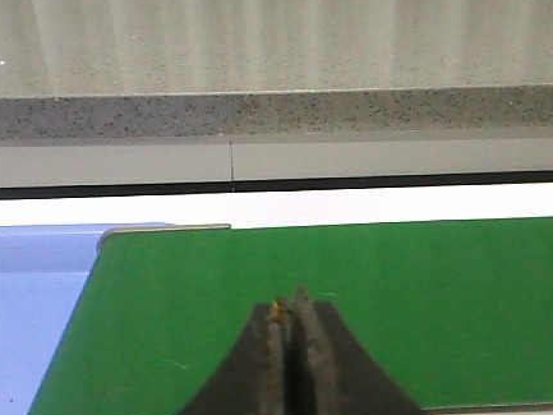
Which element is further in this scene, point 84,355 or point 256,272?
point 256,272

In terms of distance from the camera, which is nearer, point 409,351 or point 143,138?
point 409,351

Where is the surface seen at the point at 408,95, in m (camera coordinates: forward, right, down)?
(0.535, 0.113, -0.097)

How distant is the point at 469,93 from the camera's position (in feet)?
1.75

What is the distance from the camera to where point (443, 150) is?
0.57 metres

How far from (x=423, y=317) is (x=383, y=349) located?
0.104ft

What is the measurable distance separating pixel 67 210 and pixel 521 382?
1.373 feet

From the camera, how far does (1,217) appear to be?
0.55m

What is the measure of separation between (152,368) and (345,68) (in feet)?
1.29

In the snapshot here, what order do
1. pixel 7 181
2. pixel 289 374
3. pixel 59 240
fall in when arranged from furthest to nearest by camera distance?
pixel 7 181, pixel 59 240, pixel 289 374

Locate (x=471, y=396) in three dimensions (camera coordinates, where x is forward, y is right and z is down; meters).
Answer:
(0.256, 0.080, 0.077)

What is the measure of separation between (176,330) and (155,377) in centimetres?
3.2

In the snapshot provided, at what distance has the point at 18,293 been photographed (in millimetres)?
442

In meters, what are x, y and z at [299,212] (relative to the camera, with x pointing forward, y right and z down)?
(0.538, 0.020, 0.004)

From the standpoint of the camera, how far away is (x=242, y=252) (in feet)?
1.18

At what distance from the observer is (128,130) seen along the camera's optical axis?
554 mm

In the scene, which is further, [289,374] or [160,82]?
[160,82]

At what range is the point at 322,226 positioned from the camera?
0.38 m

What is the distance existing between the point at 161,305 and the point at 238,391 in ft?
0.79

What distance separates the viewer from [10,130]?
554 millimetres

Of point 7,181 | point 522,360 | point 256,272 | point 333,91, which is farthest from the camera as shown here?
point 7,181

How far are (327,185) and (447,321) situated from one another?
0.30 metres

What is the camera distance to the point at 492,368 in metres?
0.27
